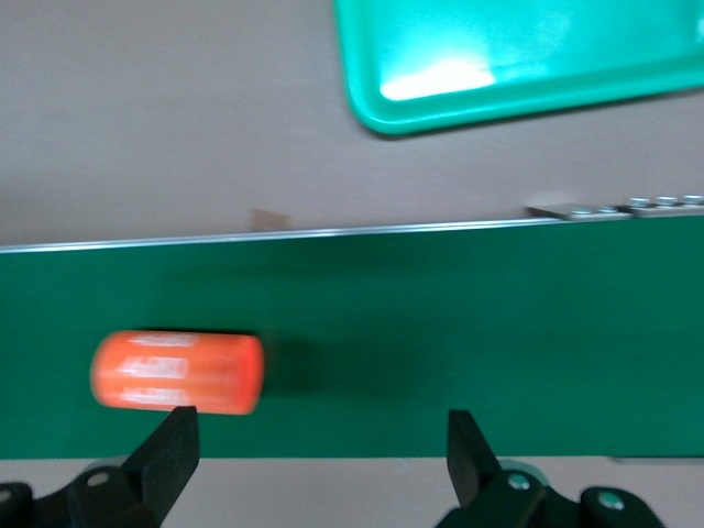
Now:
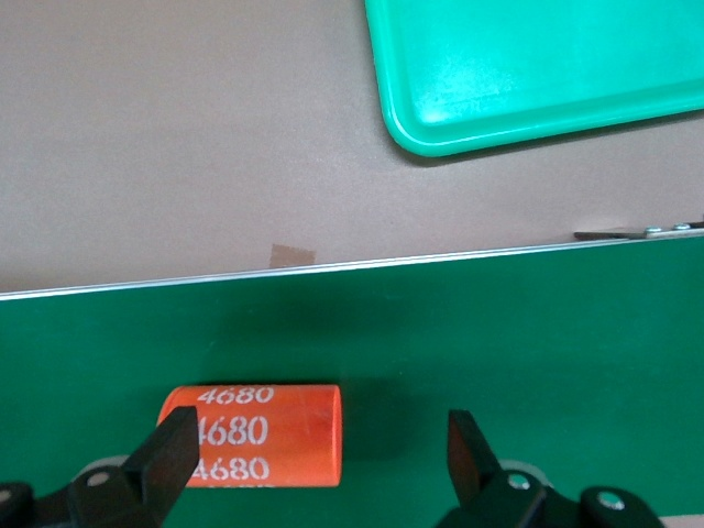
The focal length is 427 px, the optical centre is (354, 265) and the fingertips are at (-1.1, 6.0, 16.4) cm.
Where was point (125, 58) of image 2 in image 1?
[119, 32]
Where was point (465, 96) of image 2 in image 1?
[429, 73]
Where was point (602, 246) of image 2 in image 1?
[525, 226]
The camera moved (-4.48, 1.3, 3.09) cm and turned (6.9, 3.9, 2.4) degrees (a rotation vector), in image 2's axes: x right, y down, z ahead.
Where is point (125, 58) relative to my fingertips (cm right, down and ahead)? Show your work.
Match in image 1: (119, 32)
Lens distortion: small
Corrected for the turn = (119, 32) rotated by (-6.9, -3.9, -2.4) degrees = (86, 97)
Shift in x = 86 - 125 = -39 px
Pixels from centre = 86 - 354 = -268 px
Depth = (focal length × move right - pixels from centre × move ahead) / shift = (427 × (-4.48) - (-268) × 3.09) / (-39) = (-1912.96 - (-828.12)) / (-39) = -1084.84 / (-39) = 27.8 cm
Right of the camera ≈ -15.1 cm
Down from the camera ≈ -13.6 cm
Offset = (right, down, depth) - fingertips = (-15.1, -13.6, 27.8) - (-1.1, 6.0, 16.4) = (-14.0, -19.6, 11.4) cm
Would the fingertips close on that exact spot? no
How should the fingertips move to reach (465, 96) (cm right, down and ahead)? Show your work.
Match in image 1: (429, 73)
Lens distortion: small
Corrected for the turn = (429, 73) rotated by (-6.9, -3.9, -2.4) degrees = (390, 131)
Shift in x = 390 - 465 = -75 px
Pixels from centre = 390 - 354 = 36 px
Depth = (focal length × move right - pixels from centre × move ahead) / shift = (427 × (-4.48) - 36 × 3.09) / (-75) = (-1912.96 - 111.24) / (-75) = -2024.2 / (-75) = 27.0 cm
Right of the camera ≈ 7.0 cm
Down from the camera ≈ -10.8 cm
Offset = (right, down, depth) - fingertips = (7.0, -10.8, 27.0) - (-1.1, 6.0, 16.4) = (8.1, -16.8, 10.6) cm
Would the fingertips close on that exact spot? no
